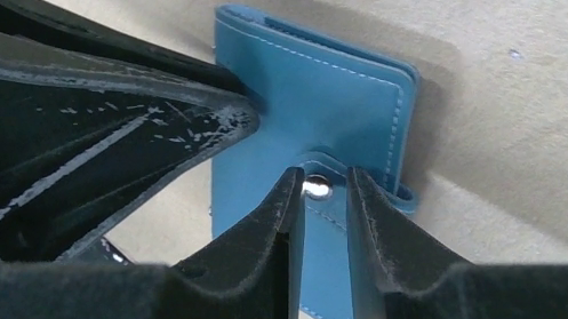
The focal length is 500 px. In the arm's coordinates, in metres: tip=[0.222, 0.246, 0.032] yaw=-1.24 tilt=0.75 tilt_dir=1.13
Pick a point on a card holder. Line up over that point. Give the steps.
Card holder: pixel (316, 88)
Where the gripper would land: (336, 166)
Gap right in the image ≈ -0.009 m
Gap up in the image ≈ 0.023 m
Image right, in the arm's axes = (cos(yaw), sin(yaw)) = (cos(-1.24), sin(-1.24)) = (0.325, -0.946)
Image up, in the arm's axes = (-sin(yaw), cos(yaw)) = (0.946, 0.325)
Move = gap right × image right + gap up × image up = -0.009 × (0.325, -0.946) + 0.023 × (0.946, 0.325) = (0.019, 0.016) m
Goal = tip + move = (0.222, 0.246) + (0.019, 0.016) = (0.241, 0.262) m
Distance to move = √(0.019² + 0.016²) = 0.025 m
Lined up before moving (within 0.02 m)? 0.025 ≥ 0.02, so no
